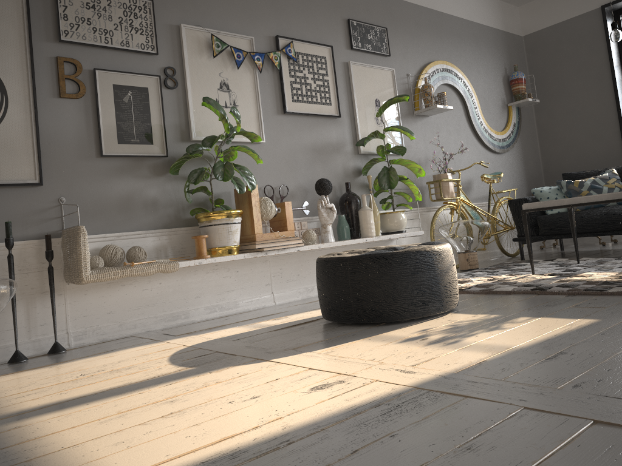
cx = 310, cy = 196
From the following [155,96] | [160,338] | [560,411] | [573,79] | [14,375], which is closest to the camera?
[560,411]

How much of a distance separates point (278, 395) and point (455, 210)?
3758mm

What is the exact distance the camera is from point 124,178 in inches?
127

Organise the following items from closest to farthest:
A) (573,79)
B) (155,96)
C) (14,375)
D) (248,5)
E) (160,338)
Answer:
(14,375)
(160,338)
(155,96)
(248,5)
(573,79)

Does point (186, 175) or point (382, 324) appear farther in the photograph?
point (186, 175)

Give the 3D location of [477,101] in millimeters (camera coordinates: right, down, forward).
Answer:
(1793, -1026, 5779)

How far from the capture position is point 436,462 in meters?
1.03

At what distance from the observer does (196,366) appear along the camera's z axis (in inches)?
82.5

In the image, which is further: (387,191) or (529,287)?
(387,191)

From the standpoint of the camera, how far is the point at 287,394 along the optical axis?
1.58m

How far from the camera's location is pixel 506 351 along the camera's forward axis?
70.4 inches

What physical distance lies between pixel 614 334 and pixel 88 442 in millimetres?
1695

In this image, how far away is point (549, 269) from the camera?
3.87 m

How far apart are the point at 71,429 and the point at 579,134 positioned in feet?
20.4

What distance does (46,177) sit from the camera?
2944mm

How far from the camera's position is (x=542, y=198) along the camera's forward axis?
16.5ft

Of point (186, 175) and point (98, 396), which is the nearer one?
point (98, 396)

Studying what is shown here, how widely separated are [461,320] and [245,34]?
8.49ft

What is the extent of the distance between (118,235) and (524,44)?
5608 mm

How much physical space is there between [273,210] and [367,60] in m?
1.94

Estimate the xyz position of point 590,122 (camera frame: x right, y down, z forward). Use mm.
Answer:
(3185, -846, 6132)

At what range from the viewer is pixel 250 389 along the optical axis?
1.68 m

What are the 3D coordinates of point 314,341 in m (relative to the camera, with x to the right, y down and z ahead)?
(0.02, 0.62, 2.31)
